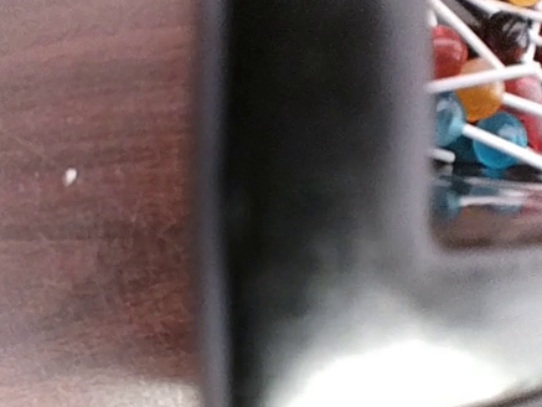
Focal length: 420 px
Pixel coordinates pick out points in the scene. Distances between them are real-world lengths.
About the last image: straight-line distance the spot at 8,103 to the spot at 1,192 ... 0.021 metres
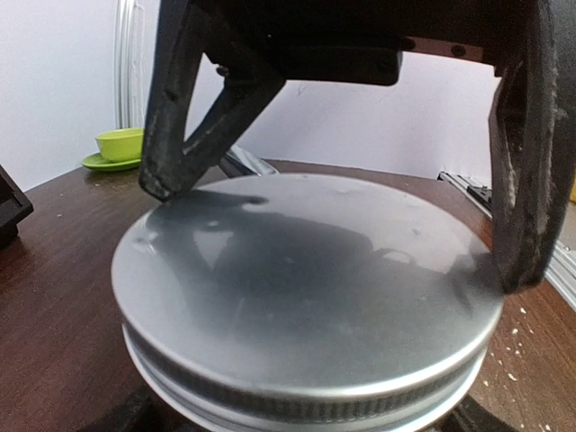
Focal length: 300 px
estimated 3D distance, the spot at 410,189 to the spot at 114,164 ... 0.488 metres
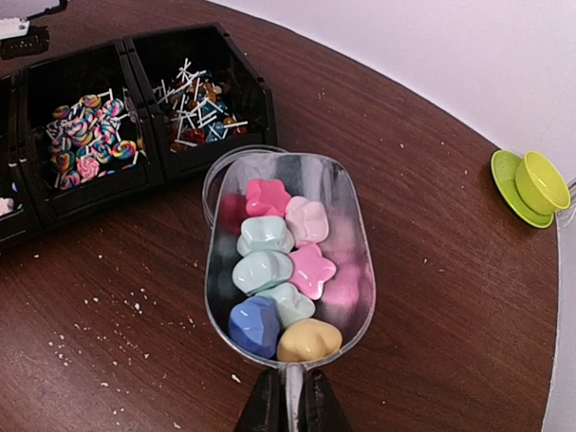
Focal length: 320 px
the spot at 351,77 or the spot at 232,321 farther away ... the spot at 351,77
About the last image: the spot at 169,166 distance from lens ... 0.275 metres
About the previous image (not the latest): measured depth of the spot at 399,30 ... 0.086 metres
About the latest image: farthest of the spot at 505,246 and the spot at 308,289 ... the spot at 505,246
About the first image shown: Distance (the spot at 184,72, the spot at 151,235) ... 0.038 metres
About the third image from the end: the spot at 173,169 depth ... 0.093 metres
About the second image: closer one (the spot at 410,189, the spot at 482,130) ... the spot at 410,189
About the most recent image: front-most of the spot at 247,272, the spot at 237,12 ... the spot at 247,272
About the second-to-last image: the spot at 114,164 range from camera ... 0.439 metres
